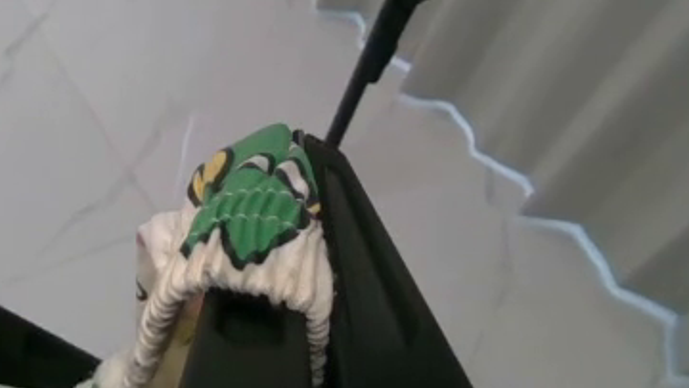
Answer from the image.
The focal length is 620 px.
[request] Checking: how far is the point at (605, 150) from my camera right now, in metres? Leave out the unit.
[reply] 1.31
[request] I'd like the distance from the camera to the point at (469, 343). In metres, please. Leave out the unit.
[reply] 1.20
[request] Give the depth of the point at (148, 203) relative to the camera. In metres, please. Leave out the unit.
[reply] 1.14
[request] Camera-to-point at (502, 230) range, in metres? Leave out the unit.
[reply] 1.42
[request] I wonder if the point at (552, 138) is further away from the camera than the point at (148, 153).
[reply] Yes
